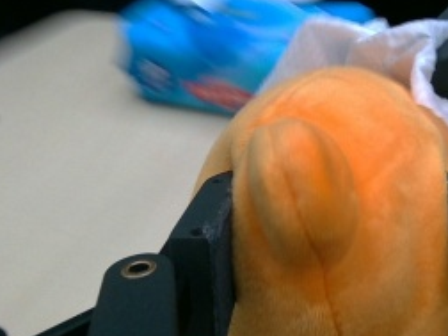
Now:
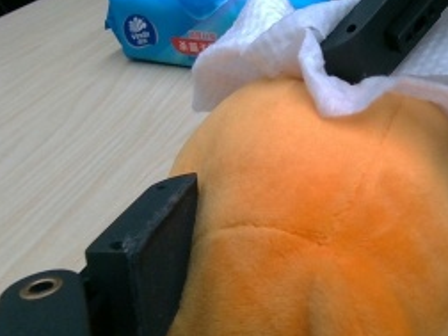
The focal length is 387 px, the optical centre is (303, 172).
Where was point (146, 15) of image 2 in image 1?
[164, 61]
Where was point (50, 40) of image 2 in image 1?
[63, 76]
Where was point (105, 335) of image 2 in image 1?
on the gripper
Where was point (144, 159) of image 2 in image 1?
[164, 216]
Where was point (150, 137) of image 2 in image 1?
[169, 192]
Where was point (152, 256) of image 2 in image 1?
on the gripper
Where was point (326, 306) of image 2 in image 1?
out of view
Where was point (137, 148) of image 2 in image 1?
[156, 204]
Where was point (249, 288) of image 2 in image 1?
out of view
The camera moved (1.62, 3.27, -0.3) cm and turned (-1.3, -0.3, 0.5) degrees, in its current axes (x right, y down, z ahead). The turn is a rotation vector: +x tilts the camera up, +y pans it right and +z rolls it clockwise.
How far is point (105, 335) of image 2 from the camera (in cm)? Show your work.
Same point in image 1: it moves with the camera, so can't triangulate
Estimated depth ≈ 6.3 cm
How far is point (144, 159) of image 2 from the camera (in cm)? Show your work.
Same point in image 1: (164, 216)
Lens distortion: small
Corrected for the turn = (164, 216) rotated by (1.3, 0.3, -0.5) degrees = (167, 208)
Parallax in y = 208 − 159 = 49 px
Pixels from centre = 208 − 172 = 36 px
Depth = (focal length × move down − pixels from centre × move ahead) ÷ parallax = (387 × 3.27 − 36 × (-0.3)) ÷ 49 = (1265.49 − (-10.8)) ÷ 49 = 1276.29 ÷ 49 = 26.0 cm
